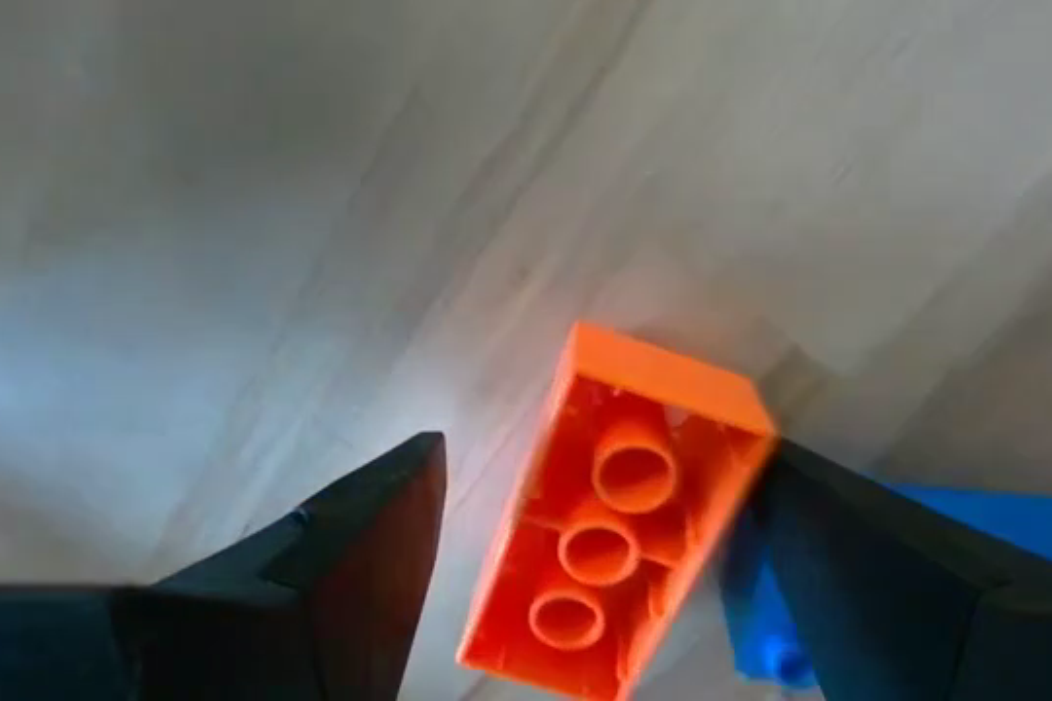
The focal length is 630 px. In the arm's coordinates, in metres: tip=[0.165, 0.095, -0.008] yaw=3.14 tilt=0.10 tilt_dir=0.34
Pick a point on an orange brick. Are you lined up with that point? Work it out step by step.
Orange brick: at (618, 516)
Spot straight below the gripper: (610, 466)
Offset right in the image ≈ 0.001 m
Offset up in the image ≈ -0.003 m
Image right, in the arm's axes = (cos(yaw), sin(yaw)) = (cos(3.14), sin(3.14)) = (-1.000, 0.002)
Image up, in the arm's axes = (-sin(yaw), cos(yaw)) = (-0.002, -1.000)
Move = offset right × image right + offset up × image up = 0.001 × (-1.000, 0.002) + (-0.003) × (-0.002, -1.000) = (-0.001, 0.003) m
New position = tip + move = (0.165, 0.095) + (-0.001, 0.003) = (0.164, 0.098) m
Length of the move = √((-0.001)² + 0.003²) = 0.003 m
Lined up (within 0.02 m)? 0.003 < 0.02, so yes
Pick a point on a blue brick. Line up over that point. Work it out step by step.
Blue brick: at (1045, 524)
Spot straight below the gripper: (610, 466)
Offset right in the image ≈ 0.076 m
Offset up in the image ≈ -0.010 m
Image right, in the arm's axes = (cos(yaw), sin(yaw)) = (cos(3.14), sin(3.14)) = (-1.000, 0.002)
Image up, in the arm's axes = (-sin(yaw), cos(yaw)) = (-0.002, -1.000)
Move = offset right × image right + offset up × image up = 0.076 × (-1.000, 0.002) + (-0.010) × (-0.002, -1.000) = (-0.076, 0.010) m
New position = tip + move = (0.165, 0.095) + (-0.076, 0.010) = (0.089, 0.105) m
Length of the move = √((-0.076)² + 0.010²) = 0.077 m
Lined up to begin with (within 0.02 m)? 0.077 ≥ 0.02, so no
